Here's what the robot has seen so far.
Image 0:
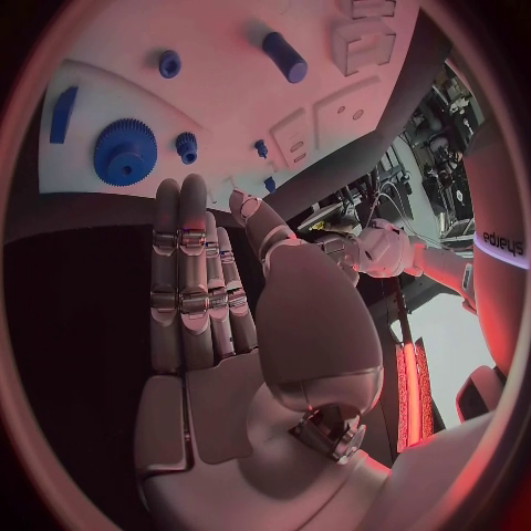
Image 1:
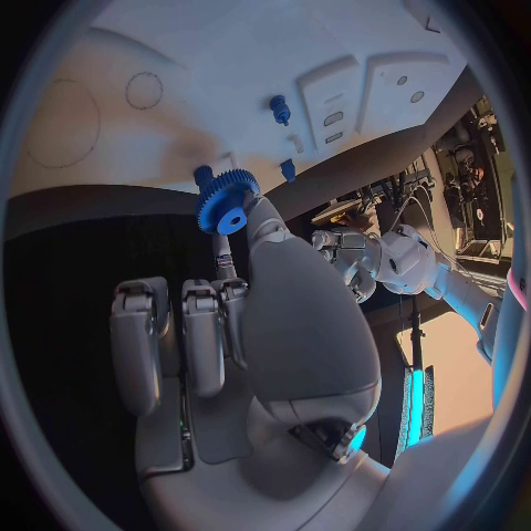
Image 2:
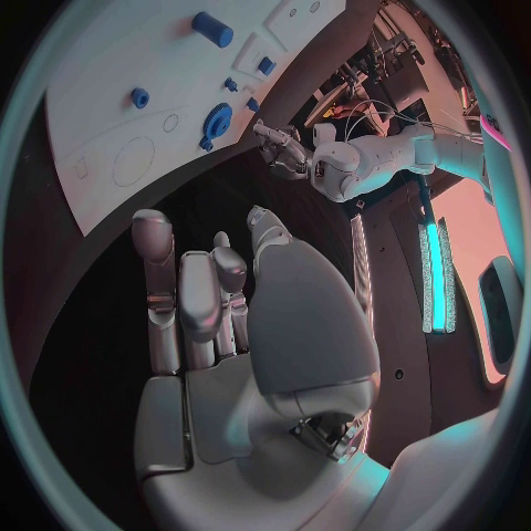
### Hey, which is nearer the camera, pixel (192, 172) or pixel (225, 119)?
pixel (225, 119)

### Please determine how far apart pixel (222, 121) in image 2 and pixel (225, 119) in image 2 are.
approx. 1.1 centimeters

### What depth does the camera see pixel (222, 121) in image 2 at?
approx. 20.3 centimeters

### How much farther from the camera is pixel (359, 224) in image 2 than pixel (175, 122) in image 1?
204.0 centimeters

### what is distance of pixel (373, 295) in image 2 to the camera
approx. 137.0 centimeters

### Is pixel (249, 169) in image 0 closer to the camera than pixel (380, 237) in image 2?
yes

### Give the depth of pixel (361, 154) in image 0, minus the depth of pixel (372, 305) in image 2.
-98.0 centimeters

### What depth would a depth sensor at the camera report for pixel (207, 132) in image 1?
approx. 10.4 centimeters

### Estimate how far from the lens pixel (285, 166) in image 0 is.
approx. 26.6 centimeters

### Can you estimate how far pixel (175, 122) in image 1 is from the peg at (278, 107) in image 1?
approx. 8.1 centimeters

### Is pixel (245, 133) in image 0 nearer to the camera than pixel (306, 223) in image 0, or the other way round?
pixel (245, 133) in image 0

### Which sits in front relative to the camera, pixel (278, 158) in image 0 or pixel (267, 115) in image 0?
pixel (267, 115) in image 0

